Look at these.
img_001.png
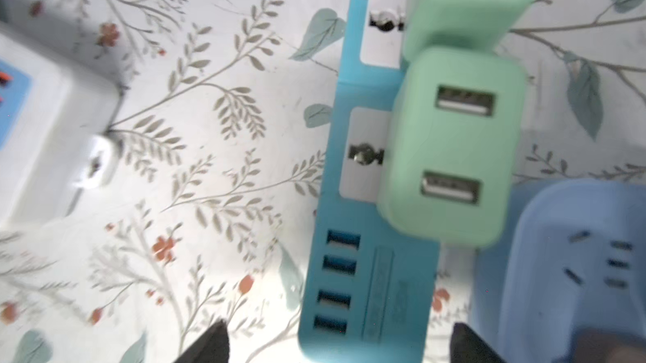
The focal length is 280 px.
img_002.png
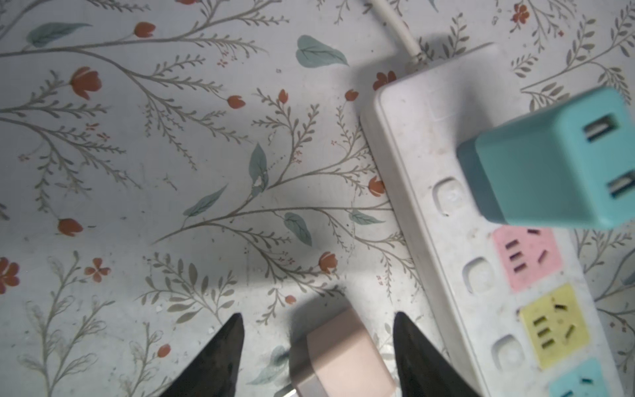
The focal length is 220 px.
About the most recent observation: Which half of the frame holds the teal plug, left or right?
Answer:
Right.
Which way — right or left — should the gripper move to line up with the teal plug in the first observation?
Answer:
Right.
